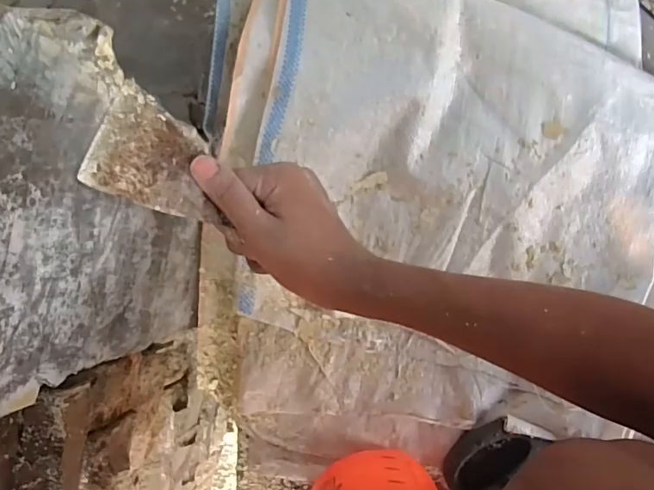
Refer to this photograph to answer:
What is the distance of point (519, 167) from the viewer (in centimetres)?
48.0

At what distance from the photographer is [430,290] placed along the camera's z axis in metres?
0.32

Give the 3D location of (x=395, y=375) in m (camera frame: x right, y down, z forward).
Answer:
(0.072, 0.132, 0.533)

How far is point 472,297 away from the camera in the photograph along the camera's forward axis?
1.000ft

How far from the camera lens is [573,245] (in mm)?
497

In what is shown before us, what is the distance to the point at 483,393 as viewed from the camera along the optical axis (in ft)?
1.69

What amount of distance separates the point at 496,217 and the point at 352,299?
0.22 meters

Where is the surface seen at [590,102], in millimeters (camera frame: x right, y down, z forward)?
(266, -151, 475)

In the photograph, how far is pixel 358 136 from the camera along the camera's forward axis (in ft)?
1.59

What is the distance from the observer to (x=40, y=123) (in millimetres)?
225

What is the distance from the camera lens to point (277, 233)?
13.18 inches

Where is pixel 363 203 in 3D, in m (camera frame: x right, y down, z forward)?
(0.035, -0.040, 0.507)

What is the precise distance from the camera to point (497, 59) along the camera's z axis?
48.1 centimetres
